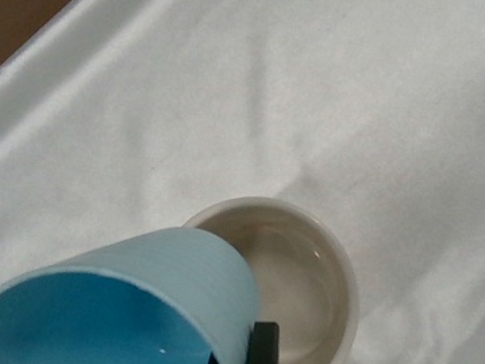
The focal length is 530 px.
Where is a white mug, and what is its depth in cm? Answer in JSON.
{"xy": [304, 279], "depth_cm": 31.3}
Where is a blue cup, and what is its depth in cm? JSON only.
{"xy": [101, 347], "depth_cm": 18.6}
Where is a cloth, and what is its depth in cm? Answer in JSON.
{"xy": [453, 42], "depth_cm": 33.9}
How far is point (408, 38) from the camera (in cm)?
34.2
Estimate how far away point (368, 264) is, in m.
0.32
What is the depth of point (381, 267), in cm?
31.6
